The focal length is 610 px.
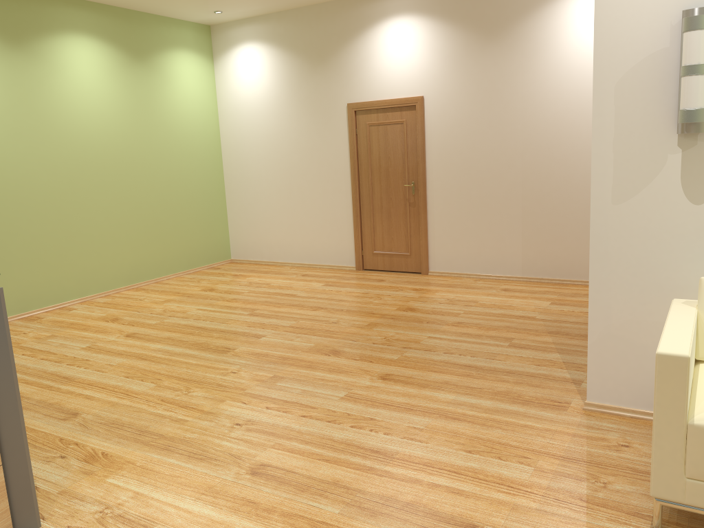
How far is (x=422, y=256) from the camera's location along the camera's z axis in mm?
7434

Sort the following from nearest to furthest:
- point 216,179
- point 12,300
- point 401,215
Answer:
point 12,300, point 401,215, point 216,179

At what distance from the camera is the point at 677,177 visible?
308 cm

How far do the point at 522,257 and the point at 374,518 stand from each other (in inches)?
186

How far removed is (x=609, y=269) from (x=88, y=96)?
5.99 meters

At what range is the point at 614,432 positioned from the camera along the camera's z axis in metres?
3.24

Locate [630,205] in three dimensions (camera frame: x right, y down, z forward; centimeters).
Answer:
(147, -31, 322)

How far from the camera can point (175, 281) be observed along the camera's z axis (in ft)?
25.8

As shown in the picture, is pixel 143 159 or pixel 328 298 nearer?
pixel 328 298

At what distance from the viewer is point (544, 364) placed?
4.27 meters

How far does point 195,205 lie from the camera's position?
8.41 m

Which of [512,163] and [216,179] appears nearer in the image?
[512,163]

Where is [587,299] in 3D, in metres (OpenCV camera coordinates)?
(2.29, 0.34, 5.93)

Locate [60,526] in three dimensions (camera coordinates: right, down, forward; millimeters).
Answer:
(-1274, 1145, 2662)

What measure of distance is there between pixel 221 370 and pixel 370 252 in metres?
3.67

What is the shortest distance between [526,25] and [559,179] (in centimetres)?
164

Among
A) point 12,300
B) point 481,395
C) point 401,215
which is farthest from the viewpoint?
point 401,215

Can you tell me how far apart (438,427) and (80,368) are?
2.89 meters

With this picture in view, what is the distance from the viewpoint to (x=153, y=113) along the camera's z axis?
7718 mm

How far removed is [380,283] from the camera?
7.11 meters

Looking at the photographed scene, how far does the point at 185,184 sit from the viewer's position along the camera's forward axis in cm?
824

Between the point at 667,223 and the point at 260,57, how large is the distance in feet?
20.7
